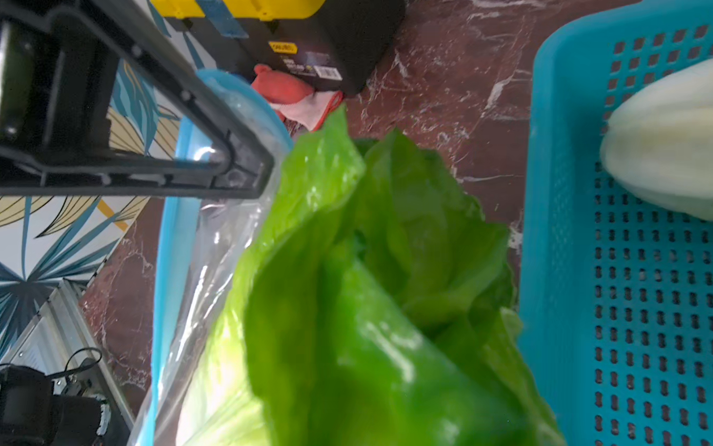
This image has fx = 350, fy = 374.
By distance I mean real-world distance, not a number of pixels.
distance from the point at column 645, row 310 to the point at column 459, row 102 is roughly 26.3 cm
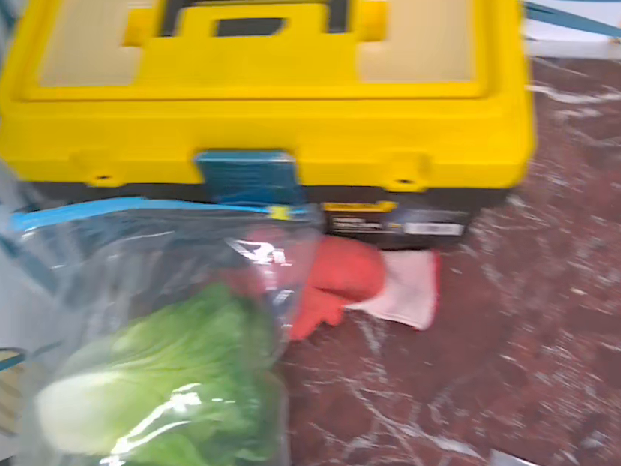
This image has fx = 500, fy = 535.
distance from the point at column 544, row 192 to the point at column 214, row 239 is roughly 30.2 cm
